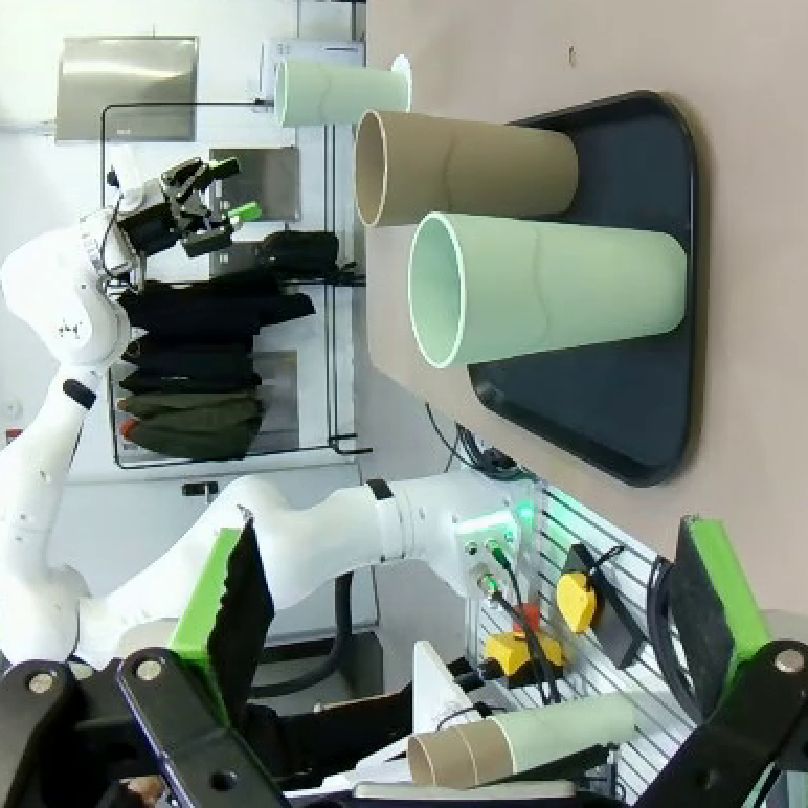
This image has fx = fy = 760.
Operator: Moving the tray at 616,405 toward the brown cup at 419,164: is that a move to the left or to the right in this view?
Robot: left
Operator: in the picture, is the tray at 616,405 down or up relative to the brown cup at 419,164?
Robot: down
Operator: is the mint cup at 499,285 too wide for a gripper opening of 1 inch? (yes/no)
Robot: Yes.
